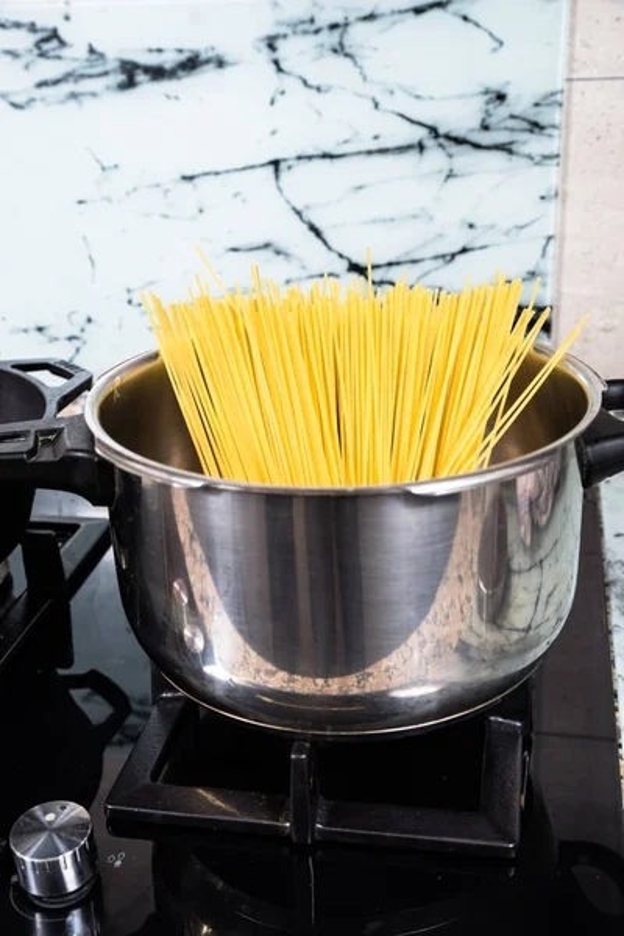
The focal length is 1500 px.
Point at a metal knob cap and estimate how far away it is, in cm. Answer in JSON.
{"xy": [53, 852], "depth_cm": 65.8}
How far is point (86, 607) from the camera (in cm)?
89.4
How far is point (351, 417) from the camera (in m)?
0.708
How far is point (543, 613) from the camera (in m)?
0.675
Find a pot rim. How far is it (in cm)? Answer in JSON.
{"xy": [267, 489], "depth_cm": 60.8}
